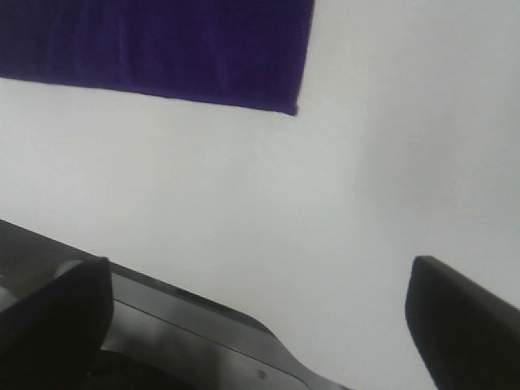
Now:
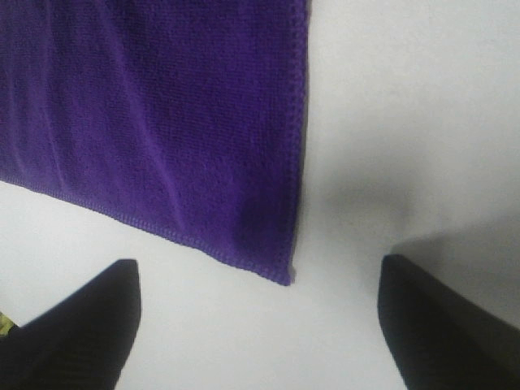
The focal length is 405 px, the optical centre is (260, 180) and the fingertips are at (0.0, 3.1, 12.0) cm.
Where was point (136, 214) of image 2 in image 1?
[188, 89]
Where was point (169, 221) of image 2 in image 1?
[215, 90]
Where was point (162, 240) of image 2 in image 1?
[206, 105]
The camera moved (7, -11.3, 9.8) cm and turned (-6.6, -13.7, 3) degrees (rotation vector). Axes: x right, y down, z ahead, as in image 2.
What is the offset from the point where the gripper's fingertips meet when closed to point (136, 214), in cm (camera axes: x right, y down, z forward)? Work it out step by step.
Match in image 1: (188, 89)
Lens distortion: small
Corrected for the turn = (188, 89) rotated by (6.6, 13.7, -3) degrees = (279, 42)
Disparity in y = 42 - 214 = -172 px
Pixels from centre = 42 - 180 = -138 px
Depth = (focal length · move down - pixels from centre · move ahead) / disparity = (405 · (-11.3) - (-138) · 9.8) / (-172) = (-4576.5 - (-1352.4)) / (-172) = -3224.1 / (-172) = 18.7 cm
Right of the camera = (x - centre x) · depth / focal length = (136 - 260) · 18.7 / 405 = -5.7 cm
Down from the camera = (y - centre y) · depth / focal length = (214 - 180) · 18.7 / 405 = 1.6 cm
From the fingertips = (right, down, depth) - fingertips = (-5.7, 1.6, 18.7) - (0.0, 3.1, 12.0) = (-5.7, -1.5, 6.7) cm
Would closing now pinch that exact spot? no
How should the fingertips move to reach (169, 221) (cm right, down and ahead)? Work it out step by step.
Match in image 1: (215, 90)
Lens distortion: small
Corrected for the turn = (215, 90) rotated by (6.6, 13.7, -3) degrees = (306, 39)
Disparity in y = 39 - 221 = -182 px
Pixels from centre = 39 - 180 = -141 px
Depth = (focal length · move down - pixels from centre · move ahead) / disparity = (405 · (-11.3) - (-141) · 9.8) / (-182) = (-4576.5 - (-1381.8)) / (-182) = -3194.7 / (-182) = 17.6 cm
Right of the camera = (x - centre x) · depth / focal length = (169 - 260) · 17.6 / 405 = -4.0 cm
Down from the camera = (y - centre y) · depth / focal length = (221 - 180) · 17.6 / 405 = 1.8 cm
From the fingertips = (right, down, depth) - fingertips = (-4.0, 1.8, 17.6) - (0.0, 3.1, 12.0) = (-4.0, -1.3, 5.6) cm
Would closing now pinch that exact spot? no
